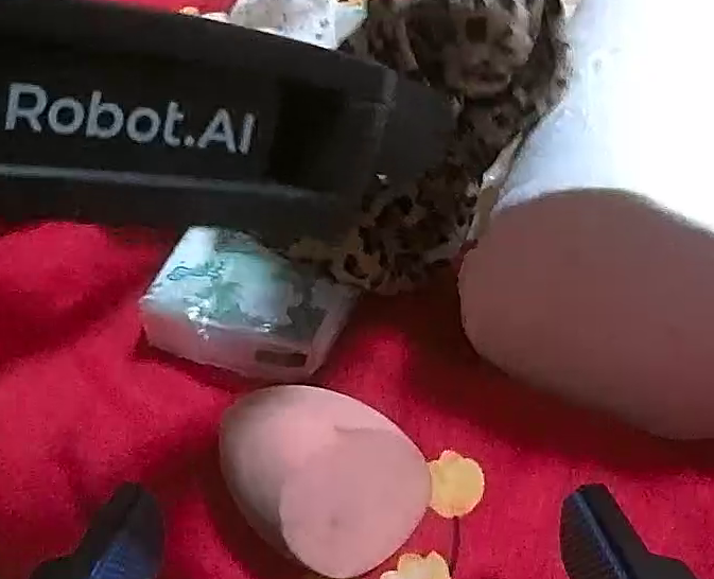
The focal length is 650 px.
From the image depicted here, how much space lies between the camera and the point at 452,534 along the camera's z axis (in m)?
0.147

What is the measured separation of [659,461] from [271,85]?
0.458ft

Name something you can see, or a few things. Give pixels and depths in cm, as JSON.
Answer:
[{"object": "pink egg-shaped sponge", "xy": [325, 484], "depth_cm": 13.5}, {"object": "white paper roll", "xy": [654, 229], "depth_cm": 12.1}]

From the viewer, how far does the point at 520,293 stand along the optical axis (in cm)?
15.3

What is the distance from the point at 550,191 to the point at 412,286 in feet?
0.246

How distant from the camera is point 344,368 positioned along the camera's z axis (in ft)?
0.600

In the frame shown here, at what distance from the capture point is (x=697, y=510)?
141 millimetres

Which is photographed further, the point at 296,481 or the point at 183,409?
the point at 183,409

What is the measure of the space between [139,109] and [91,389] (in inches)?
6.00

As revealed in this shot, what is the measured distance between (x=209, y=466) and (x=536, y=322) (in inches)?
3.67

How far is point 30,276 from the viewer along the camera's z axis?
224 millimetres

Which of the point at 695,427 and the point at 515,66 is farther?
the point at 695,427

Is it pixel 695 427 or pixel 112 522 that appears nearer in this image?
pixel 112 522

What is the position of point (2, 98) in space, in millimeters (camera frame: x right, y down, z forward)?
(-31, -17, 49)

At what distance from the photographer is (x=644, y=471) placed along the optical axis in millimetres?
152

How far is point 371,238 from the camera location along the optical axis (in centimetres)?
18.3

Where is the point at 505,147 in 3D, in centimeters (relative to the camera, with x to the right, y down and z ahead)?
(3.5, -3.4, 15.1)

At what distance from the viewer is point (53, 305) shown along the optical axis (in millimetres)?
214
